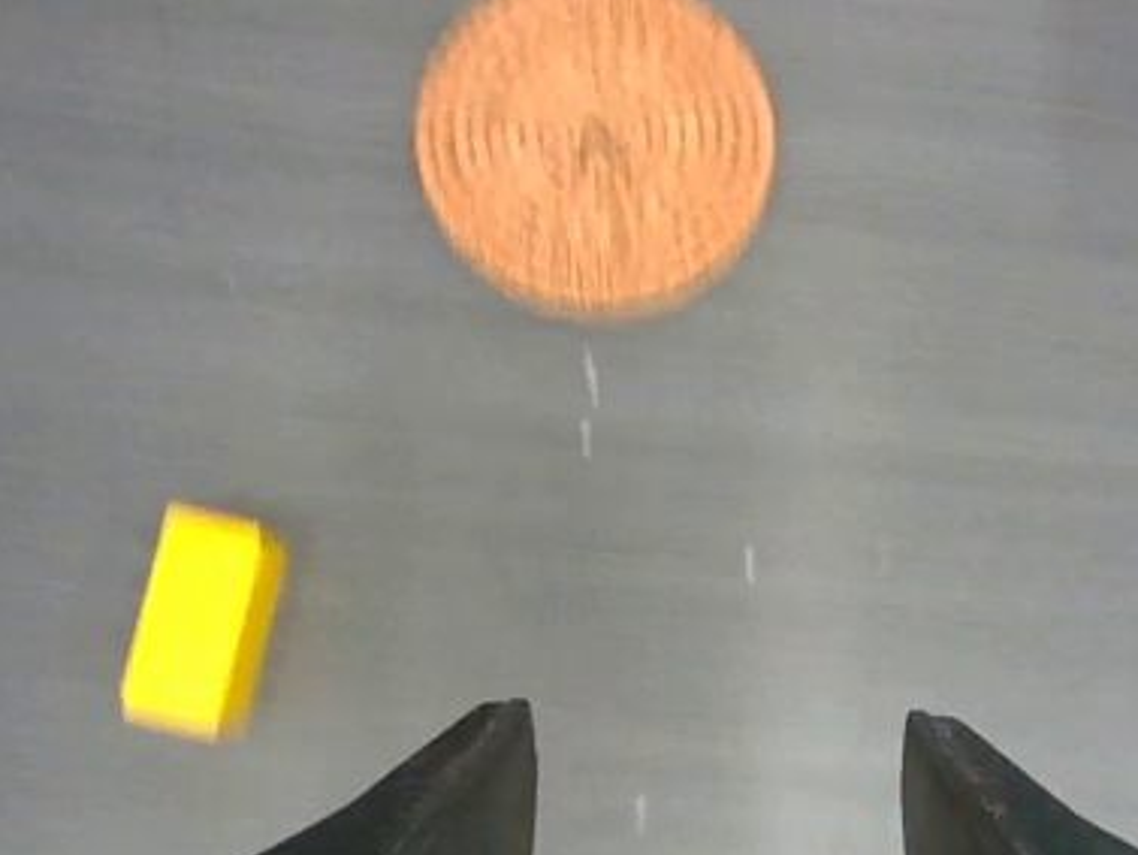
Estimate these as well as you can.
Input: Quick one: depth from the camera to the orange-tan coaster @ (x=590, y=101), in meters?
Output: 0.360 m, roughly.
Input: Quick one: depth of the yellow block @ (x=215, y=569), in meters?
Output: 0.323 m, roughly.
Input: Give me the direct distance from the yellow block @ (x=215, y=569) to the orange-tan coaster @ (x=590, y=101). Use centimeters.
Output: About 16.2 cm.
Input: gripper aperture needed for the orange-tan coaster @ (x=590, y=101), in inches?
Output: Just about 4.0 in.
